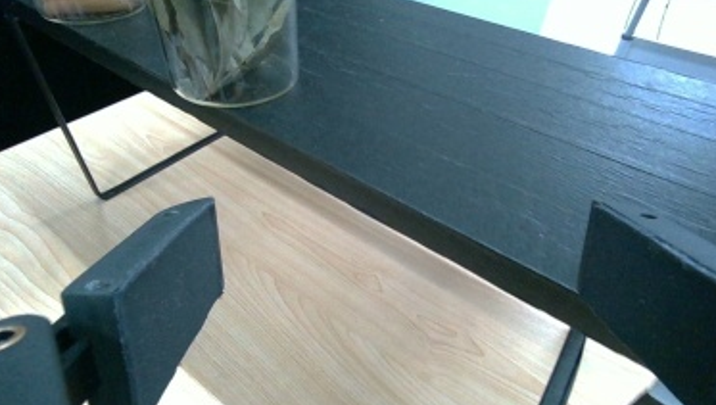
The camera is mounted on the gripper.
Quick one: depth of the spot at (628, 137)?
Approximately 18.9 centimetres

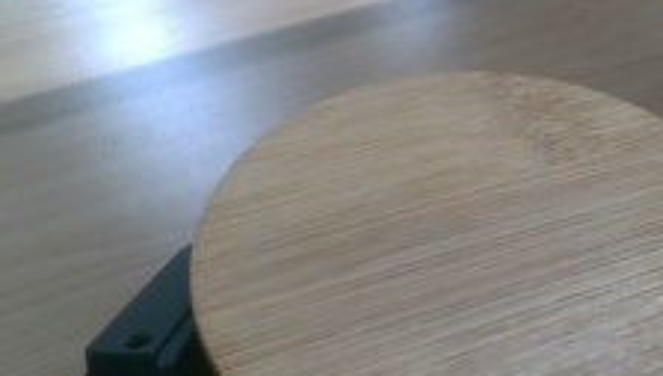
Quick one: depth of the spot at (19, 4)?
Approximately 42.2 centimetres

